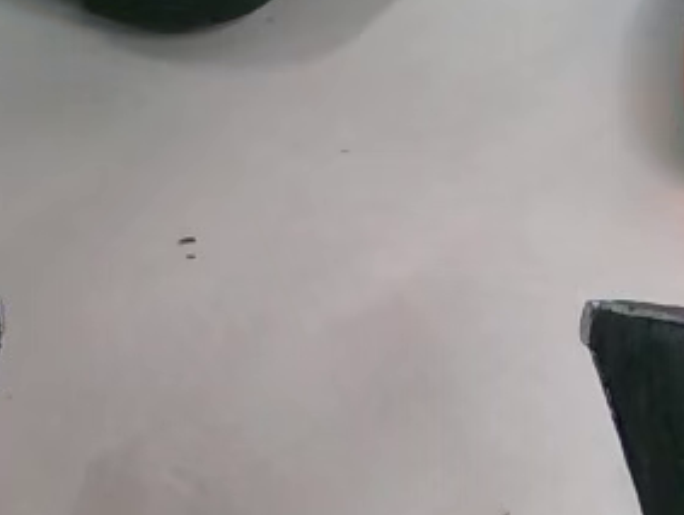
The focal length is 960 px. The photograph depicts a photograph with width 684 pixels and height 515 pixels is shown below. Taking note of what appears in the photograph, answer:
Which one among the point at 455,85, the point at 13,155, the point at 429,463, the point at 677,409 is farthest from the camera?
the point at 455,85

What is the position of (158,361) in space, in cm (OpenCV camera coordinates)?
(-2.8, 1.6, 14.5)

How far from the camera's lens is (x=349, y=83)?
7.67 inches

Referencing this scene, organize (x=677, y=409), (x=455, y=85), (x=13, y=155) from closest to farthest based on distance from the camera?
(x=677, y=409) → (x=13, y=155) → (x=455, y=85)

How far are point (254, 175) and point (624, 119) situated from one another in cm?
7.8

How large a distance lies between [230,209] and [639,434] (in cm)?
8.9

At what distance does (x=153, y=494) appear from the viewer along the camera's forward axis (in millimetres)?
130

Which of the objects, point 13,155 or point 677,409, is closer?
point 677,409

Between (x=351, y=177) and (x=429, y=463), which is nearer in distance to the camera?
(x=429, y=463)

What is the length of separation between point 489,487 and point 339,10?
0.372 feet

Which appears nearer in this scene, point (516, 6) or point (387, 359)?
point (387, 359)

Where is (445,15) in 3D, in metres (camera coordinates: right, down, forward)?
(0.022, -0.053, 0.215)

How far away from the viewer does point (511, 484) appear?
0.456 feet

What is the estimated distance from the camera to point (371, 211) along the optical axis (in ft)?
0.568

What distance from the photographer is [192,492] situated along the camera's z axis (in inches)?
5.19

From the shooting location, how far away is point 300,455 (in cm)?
13.8

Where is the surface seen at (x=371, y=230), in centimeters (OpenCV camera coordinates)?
(0.5, -0.5, 17.0)

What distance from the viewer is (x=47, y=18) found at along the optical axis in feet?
0.633

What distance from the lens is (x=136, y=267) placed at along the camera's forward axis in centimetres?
15.7

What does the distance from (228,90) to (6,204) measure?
5.0 centimetres

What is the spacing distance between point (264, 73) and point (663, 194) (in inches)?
3.13

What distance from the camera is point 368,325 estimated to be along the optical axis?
15.6 centimetres
